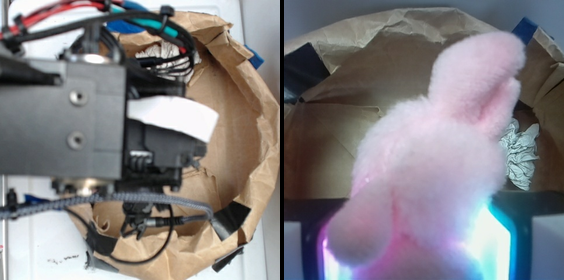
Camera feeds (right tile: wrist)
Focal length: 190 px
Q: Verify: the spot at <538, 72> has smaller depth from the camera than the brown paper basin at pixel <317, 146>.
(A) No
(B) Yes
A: (B)
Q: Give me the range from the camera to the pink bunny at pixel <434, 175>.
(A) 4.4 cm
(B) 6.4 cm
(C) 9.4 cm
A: (B)
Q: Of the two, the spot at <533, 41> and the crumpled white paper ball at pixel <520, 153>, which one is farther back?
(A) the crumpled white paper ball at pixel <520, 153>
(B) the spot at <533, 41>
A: (A)
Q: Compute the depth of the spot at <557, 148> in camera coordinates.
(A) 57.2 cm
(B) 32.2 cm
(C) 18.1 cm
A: (C)
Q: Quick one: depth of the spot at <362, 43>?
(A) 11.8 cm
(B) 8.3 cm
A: (A)
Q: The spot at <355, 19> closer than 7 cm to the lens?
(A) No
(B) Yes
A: (A)
